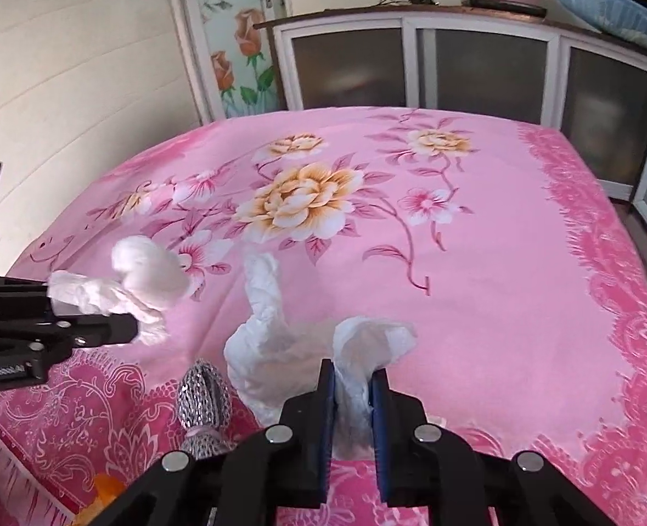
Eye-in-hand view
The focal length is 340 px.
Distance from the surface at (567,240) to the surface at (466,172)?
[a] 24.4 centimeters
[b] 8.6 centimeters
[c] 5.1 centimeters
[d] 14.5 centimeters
[d] 14.5 centimeters
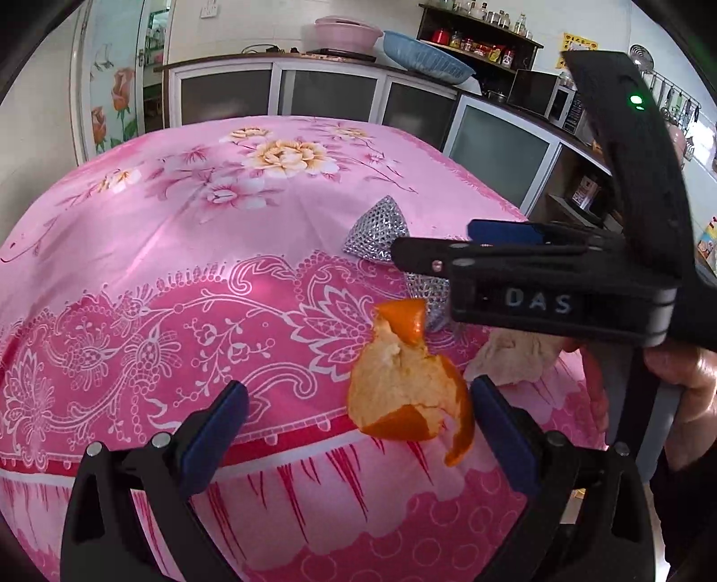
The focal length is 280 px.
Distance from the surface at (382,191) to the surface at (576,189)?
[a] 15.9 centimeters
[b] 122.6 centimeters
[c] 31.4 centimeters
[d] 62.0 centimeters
[b] 122.6 centimeters
